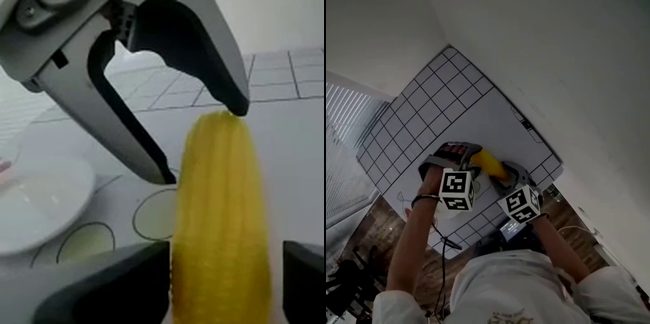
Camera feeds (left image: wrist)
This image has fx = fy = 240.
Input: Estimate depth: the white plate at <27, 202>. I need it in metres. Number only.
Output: 0.229
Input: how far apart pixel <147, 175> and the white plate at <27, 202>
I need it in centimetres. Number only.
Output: 16.1
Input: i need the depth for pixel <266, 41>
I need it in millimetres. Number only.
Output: 383
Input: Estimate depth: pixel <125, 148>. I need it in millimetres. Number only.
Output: 125
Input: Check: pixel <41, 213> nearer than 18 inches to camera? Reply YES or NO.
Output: YES
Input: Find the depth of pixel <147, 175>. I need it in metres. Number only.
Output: 0.130
